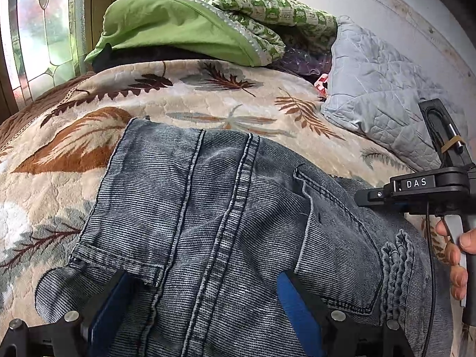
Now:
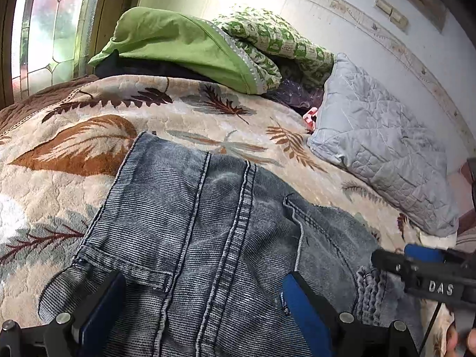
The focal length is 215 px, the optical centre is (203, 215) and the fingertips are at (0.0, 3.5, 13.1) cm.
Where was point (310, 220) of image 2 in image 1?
[326, 193]
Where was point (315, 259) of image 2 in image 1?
[329, 239]
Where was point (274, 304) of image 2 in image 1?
[274, 295]
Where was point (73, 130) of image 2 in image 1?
[70, 129]
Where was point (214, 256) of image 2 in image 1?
[206, 244]
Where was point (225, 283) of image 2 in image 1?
[217, 274]
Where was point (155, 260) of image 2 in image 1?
[146, 252]
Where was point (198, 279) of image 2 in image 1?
[188, 271]
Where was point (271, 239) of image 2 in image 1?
[273, 219]
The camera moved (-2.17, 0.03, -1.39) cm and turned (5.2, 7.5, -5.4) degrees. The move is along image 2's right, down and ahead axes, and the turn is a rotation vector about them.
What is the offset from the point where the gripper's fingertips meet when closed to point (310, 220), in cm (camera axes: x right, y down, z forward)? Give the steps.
Match in image 1: (326, 193)
Lens distortion: too large to triangulate
Estimated depth ≈ 20.0 cm
Right of the camera ≈ 11.0 cm
Down from the camera ≈ 0.5 cm
From the fingertips = (right, down, depth) − fingertips = (11.0, 0.5, 20.0) − (0.0, 3.5, 13.1) = (11.0, -3.0, 6.9) cm
Would closing now pinch that exact spot? no
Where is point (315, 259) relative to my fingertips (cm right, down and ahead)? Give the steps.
Match in image 1: (329, 239)
Lens distortion: large, but it mostly cancels out here
With the camera's turn undone = (329, 239) rotated by (-5.2, -7.5, 5.4) degrees = (292, 267)
Disparity in x = 292 − 315 = -23 px
Pixels from centre = 292 − 203 = 89 px
Depth = (focal length × move right − pixels from centre × move ahead) / disparity = (215 × (-2.17) − 89 × (-1.39)) / (-23) = (-466.55 − (-123.71)) / (-23) = -342.84 / (-23) = 14.9 cm
Right of the camera ≈ 8.8 cm
Down from the camera ≈ 3.4 cm
From the fingertips = (right, down, depth) − fingertips = (8.8, 3.4, 14.9) − (0.0, 3.5, 13.1) = (8.8, -0.1, 1.8) cm
Would closing now pinch that exact spot? no
